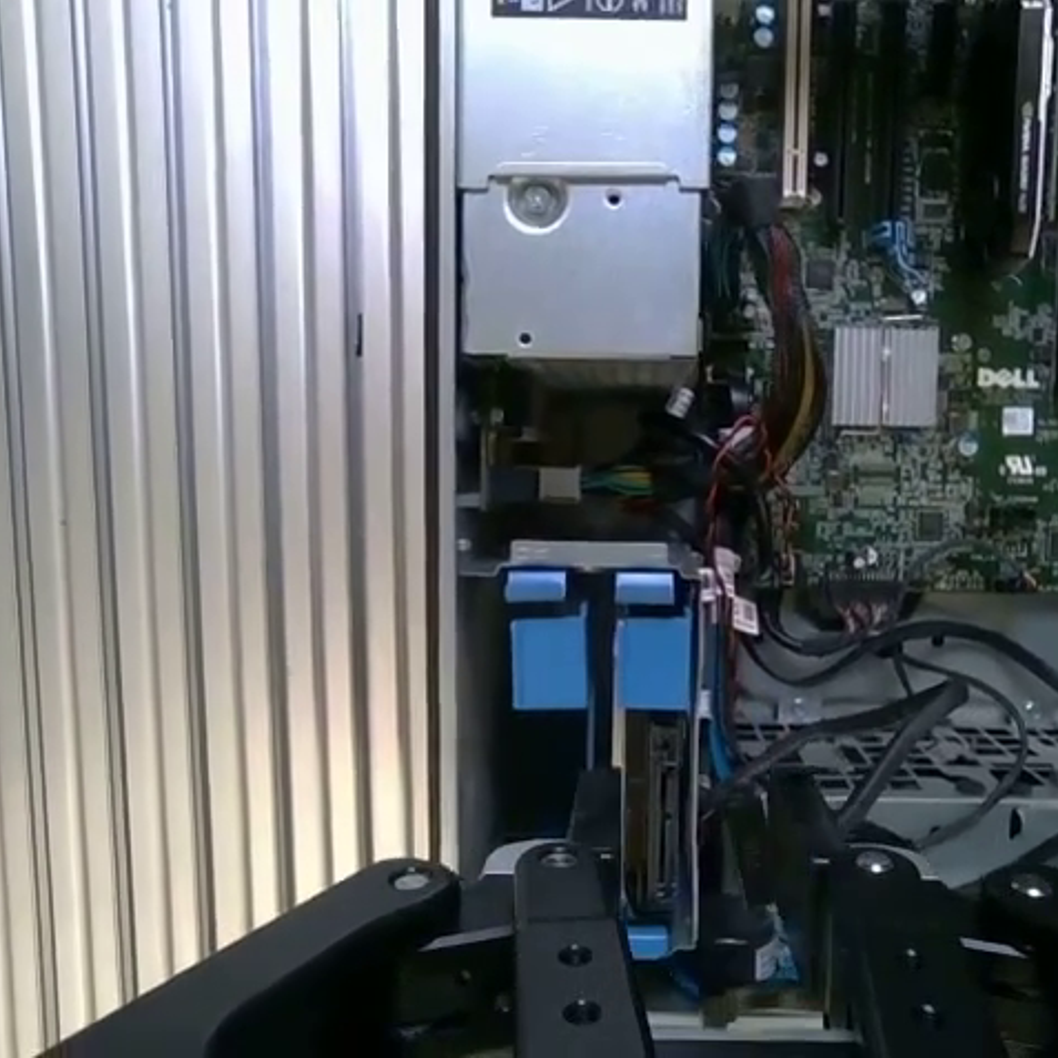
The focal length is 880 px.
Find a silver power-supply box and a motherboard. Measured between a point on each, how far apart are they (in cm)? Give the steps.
Silver power-supply box: pixel (586, 87), depth ≈ 22.7 cm
Motherboard: pixel (990, 347), depth ≈ 37.4 cm
Gap across the image ≈ 17.0 cm
Depth gap = 37.4 − 22.7 = 14.7 cm
Straight-line distance = √(gap across the image² + depth gap²) = √(17.0² + 14.7²) = 22.5 cm
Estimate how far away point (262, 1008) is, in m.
0.079
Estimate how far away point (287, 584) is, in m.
0.408
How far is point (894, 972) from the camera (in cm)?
8.6
